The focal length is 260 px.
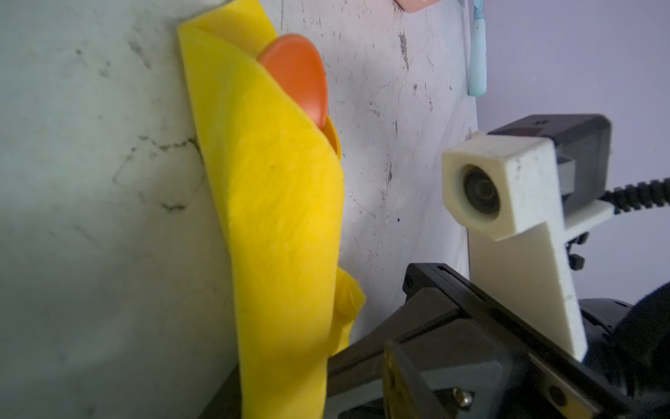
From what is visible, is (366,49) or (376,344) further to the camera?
(366,49)

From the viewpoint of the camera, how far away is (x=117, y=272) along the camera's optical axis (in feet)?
0.21

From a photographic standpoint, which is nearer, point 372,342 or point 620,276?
point 372,342

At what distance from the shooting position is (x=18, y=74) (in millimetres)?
51

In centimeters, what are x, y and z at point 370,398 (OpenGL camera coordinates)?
(1.4, -6.8, -10.3)

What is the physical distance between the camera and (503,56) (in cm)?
50.8

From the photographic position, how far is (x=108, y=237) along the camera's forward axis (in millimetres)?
63

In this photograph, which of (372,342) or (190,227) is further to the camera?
(372,342)

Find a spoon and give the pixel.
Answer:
(295, 74)

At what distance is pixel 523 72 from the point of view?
0.50m

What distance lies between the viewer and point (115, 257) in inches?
2.53

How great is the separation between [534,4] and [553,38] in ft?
0.22

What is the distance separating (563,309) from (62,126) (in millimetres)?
161

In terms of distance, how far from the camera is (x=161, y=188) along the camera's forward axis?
2.85 inches

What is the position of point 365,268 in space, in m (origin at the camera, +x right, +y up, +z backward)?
(0.018, -0.034, -0.161)

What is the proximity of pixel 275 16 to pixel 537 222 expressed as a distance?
0.12m

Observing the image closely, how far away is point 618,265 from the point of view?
20.35 inches

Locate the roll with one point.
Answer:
(279, 220)

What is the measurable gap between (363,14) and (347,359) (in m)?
0.18
